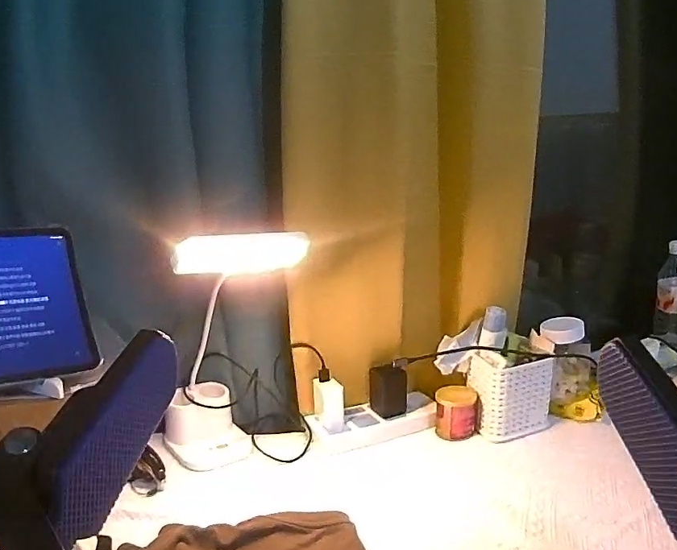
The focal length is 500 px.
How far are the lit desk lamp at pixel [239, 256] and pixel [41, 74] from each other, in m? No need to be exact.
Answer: Measured in 3D, the distance from the lit desk lamp at pixel [239, 256] to pixel [41, 74] is 0.31 m.
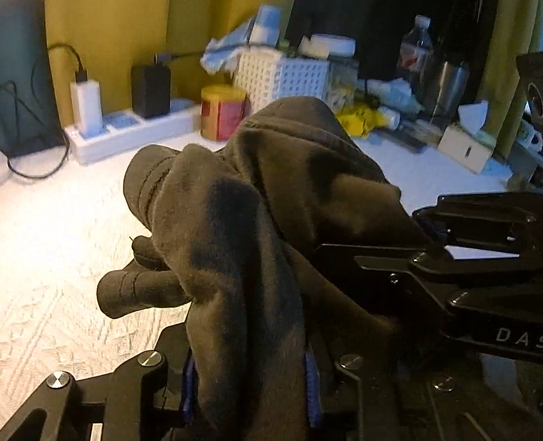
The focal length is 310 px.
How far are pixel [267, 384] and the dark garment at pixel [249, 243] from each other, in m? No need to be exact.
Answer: Measured in 3D, the distance from pixel [267, 384] to the dark garment at pixel [249, 243] is 0.04 m.
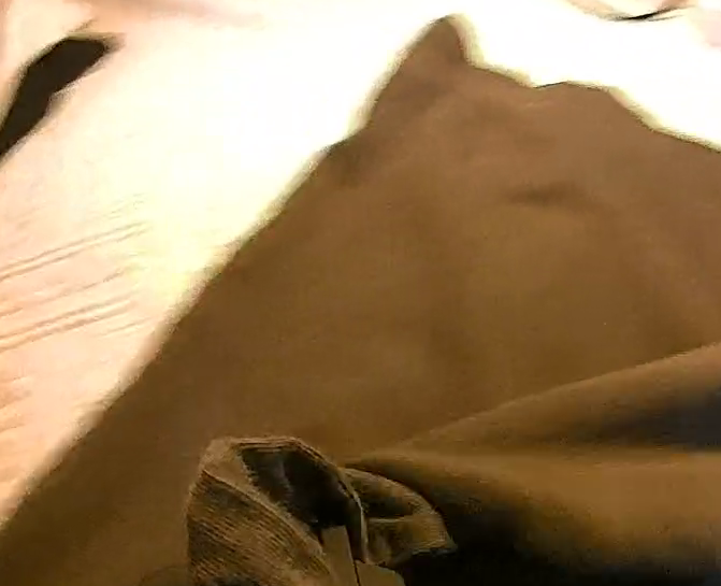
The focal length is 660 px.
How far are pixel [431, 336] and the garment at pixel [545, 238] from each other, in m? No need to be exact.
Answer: Measured in 3D, the distance from pixel [431, 336] to the garment at pixel [545, 238] is 0.05 m.
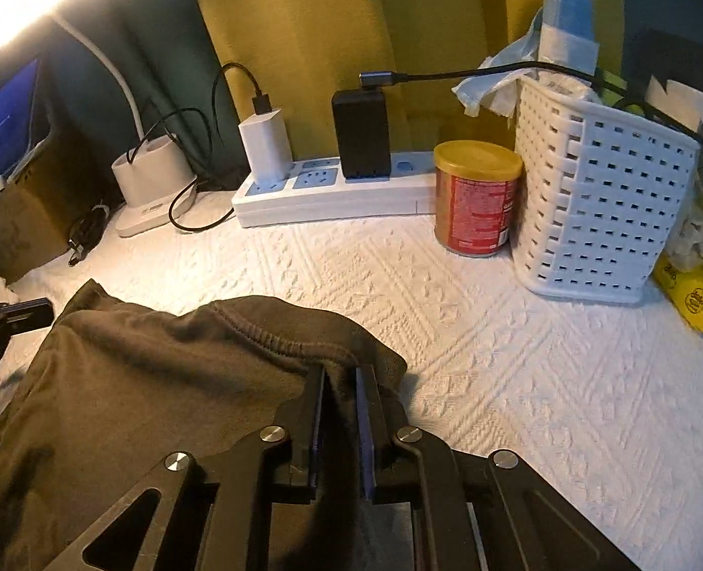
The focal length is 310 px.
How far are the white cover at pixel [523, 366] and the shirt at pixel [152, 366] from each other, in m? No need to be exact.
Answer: Measured in 3D, the distance from the white cover at pixel [523, 366] to the shirt at pixel [152, 366] is 0.19 m.
